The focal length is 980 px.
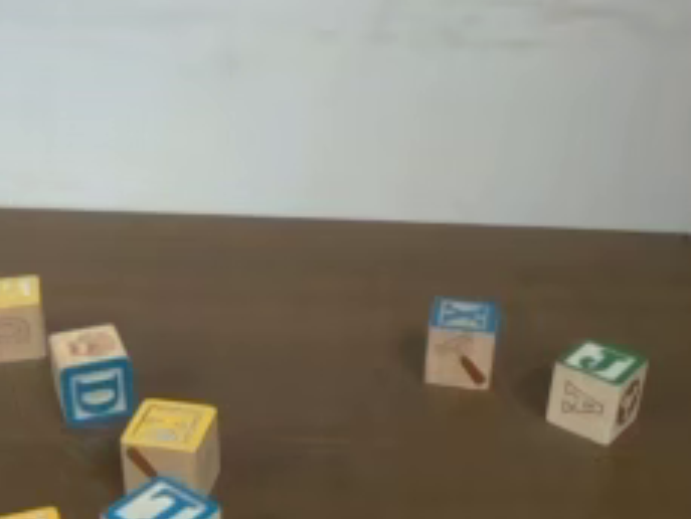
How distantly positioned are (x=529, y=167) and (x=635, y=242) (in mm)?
82

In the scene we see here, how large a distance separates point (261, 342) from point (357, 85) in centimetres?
19.4

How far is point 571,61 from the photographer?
0.605 meters

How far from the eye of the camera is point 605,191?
0.641m

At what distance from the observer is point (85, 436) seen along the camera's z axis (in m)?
0.421

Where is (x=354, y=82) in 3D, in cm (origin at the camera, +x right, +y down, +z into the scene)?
(0.5, -10.7, 61.2)

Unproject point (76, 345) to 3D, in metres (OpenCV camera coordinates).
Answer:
(-0.120, 0.039, 0.429)

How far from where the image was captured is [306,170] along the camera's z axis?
25.13 inches

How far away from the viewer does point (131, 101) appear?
62.0cm

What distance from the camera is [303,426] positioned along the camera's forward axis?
43.2cm

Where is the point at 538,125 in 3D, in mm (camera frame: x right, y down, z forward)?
(119, -82, 622)

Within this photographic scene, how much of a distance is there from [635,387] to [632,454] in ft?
0.096

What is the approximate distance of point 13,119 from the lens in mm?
625

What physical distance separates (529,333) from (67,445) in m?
0.245

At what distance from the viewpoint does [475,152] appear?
0.631 m

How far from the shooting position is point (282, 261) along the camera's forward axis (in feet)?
1.942

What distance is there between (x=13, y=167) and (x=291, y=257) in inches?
7.86

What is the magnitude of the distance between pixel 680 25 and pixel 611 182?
102mm
